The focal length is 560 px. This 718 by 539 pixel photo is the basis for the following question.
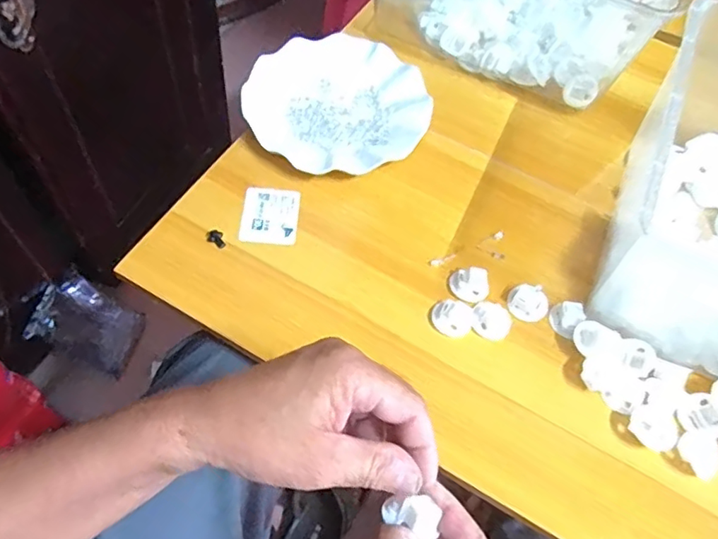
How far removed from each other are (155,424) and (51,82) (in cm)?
53.1

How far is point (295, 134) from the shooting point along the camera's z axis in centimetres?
54.4

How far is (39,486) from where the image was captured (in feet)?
0.875

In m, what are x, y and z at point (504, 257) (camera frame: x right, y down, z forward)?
(0.130, -0.011, 0.510)

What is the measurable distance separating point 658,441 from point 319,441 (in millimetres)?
295

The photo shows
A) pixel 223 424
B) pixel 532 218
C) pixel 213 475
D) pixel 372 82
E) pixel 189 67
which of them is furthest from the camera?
pixel 189 67

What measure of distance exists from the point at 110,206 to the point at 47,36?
0.883ft

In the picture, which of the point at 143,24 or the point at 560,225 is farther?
the point at 143,24

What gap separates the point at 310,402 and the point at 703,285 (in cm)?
37.0

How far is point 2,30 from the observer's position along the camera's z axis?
51.2 centimetres

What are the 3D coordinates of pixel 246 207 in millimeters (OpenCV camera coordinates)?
(-103, -57, 508)

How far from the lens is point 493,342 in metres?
0.468

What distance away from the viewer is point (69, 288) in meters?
0.813

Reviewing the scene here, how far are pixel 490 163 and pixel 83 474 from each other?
45.2 centimetres

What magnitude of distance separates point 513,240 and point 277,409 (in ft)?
1.064

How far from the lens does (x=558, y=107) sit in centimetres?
62.1

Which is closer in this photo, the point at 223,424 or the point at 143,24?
the point at 223,424

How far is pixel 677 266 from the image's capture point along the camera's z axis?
1.601ft

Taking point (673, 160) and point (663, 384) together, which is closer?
point (663, 384)

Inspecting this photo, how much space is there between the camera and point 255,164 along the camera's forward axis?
52.2cm

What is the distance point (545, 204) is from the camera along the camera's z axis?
552 mm

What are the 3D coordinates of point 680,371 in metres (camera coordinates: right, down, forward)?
(0.252, 0.080, 0.455)

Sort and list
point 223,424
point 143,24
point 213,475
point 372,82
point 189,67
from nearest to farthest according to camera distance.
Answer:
point 223,424
point 213,475
point 372,82
point 143,24
point 189,67
